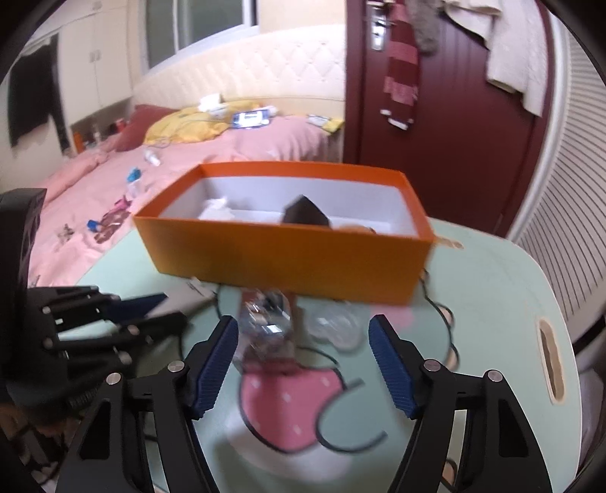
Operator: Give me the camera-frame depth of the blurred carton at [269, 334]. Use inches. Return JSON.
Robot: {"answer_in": 5.3}
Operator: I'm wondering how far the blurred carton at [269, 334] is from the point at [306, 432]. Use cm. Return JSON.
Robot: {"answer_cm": 6.5}
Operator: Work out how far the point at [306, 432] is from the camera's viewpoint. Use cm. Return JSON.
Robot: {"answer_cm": 10.6}
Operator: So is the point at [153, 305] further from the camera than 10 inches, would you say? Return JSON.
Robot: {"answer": false}
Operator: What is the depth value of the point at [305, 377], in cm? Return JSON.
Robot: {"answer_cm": 13.4}
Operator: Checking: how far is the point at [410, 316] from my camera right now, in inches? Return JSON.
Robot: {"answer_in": 6.6}
